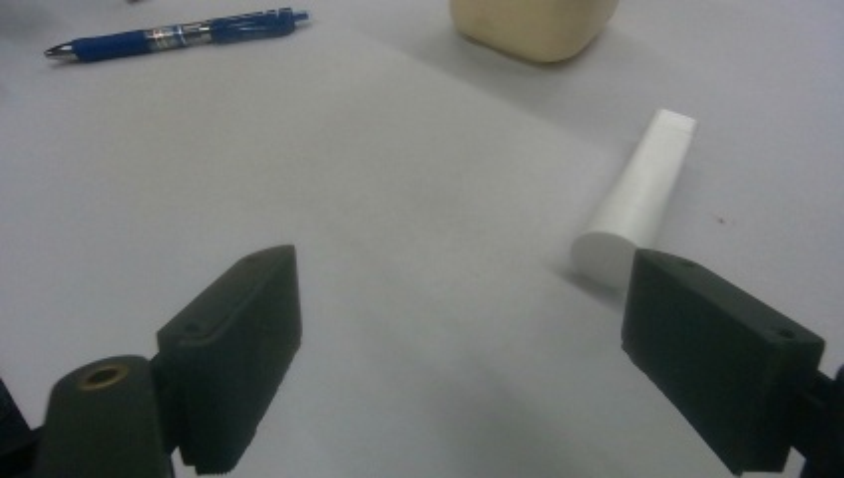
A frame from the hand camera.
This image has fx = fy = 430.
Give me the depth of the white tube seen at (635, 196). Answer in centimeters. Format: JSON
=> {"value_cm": 15.6}
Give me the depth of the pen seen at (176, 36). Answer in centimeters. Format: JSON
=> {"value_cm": 25.2}
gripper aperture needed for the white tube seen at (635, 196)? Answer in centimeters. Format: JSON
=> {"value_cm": 2.0}
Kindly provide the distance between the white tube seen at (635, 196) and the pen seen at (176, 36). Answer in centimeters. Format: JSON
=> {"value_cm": 26.3}
